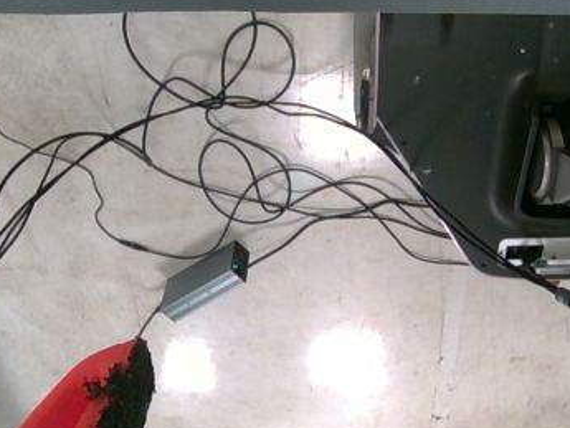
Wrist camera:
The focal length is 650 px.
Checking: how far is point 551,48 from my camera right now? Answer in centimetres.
Estimated at 84.9 centimetres.
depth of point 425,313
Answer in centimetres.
It's 155.2 centimetres away.
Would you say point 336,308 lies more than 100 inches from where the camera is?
no
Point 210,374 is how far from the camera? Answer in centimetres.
Around 171.1 centimetres.
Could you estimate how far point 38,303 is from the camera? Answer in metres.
1.565 metres.
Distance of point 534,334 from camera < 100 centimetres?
no
